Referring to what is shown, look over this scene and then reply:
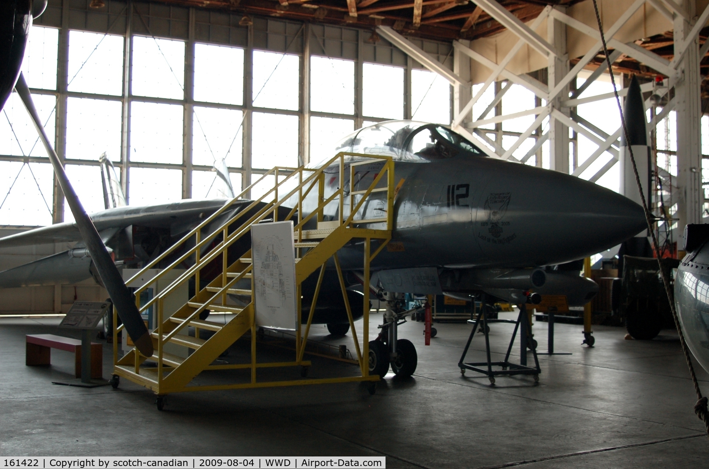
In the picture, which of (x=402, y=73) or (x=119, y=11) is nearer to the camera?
(x=119, y=11)

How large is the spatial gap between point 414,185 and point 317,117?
15.5 meters

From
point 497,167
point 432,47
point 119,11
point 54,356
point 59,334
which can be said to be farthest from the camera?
point 432,47

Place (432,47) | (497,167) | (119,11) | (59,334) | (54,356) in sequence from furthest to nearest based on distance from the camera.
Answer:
(432,47), (119,11), (59,334), (54,356), (497,167)

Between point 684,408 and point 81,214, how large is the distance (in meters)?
5.69

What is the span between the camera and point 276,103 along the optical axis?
21156 mm

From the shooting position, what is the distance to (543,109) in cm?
1839

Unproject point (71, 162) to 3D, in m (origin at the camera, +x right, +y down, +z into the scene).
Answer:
(-8.55, -2.19, 18.81)

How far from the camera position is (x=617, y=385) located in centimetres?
737

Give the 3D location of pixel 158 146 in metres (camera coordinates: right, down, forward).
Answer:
(-6.20, -2.80, 19.73)

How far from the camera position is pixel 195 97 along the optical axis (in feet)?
66.2

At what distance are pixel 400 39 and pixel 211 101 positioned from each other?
6.72 meters

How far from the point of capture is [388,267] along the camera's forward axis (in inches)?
286

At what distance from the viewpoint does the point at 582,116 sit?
26141 millimetres

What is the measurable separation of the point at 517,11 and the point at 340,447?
754 inches

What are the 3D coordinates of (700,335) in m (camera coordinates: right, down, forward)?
(1.60, 0.47, 2.88)

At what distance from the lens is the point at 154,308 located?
7.96 meters

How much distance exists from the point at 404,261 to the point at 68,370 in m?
4.66

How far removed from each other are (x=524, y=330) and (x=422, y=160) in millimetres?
2829

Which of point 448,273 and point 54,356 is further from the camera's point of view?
point 54,356

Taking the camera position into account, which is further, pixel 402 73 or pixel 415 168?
pixel 402 73

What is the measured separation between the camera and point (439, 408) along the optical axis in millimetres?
5922

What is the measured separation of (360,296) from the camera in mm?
10445
